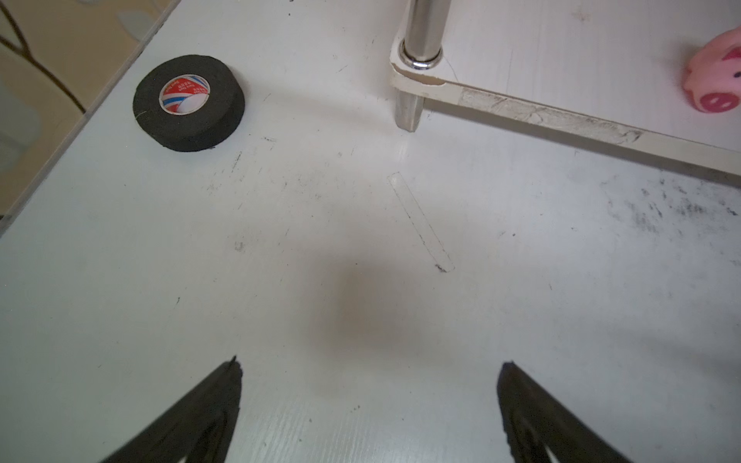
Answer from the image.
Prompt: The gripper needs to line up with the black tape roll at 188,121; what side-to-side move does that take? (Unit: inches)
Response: Left: 6.0in.

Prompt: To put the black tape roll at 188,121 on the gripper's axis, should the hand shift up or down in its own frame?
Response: Up.

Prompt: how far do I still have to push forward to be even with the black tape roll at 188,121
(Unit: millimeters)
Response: About 171mm.

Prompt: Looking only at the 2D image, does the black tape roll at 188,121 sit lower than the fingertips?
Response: No.

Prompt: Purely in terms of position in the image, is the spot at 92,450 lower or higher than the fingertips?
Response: Lower.

